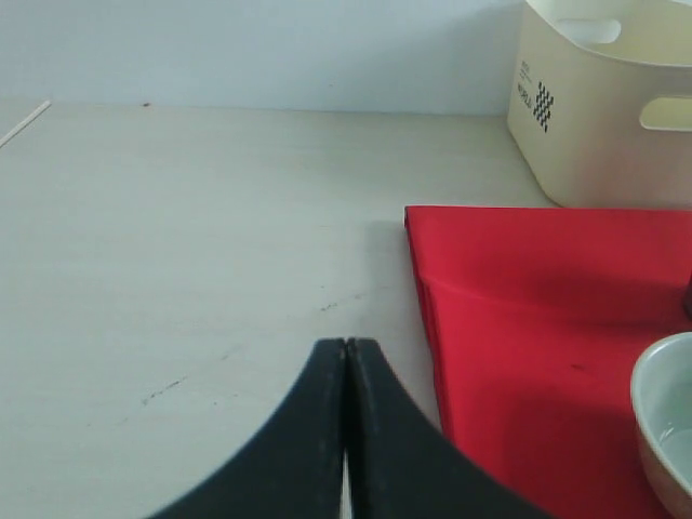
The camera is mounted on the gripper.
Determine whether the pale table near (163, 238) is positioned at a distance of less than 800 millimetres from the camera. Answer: yes
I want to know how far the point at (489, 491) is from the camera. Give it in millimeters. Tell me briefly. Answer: 64 millimetres or so.
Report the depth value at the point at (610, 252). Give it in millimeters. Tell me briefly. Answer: Looks like 413 millimetres.
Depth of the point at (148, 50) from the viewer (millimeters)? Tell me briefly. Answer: Somewhere near 633 millimetres.
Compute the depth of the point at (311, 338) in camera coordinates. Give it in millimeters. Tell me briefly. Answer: I'd say 356 millimetres.
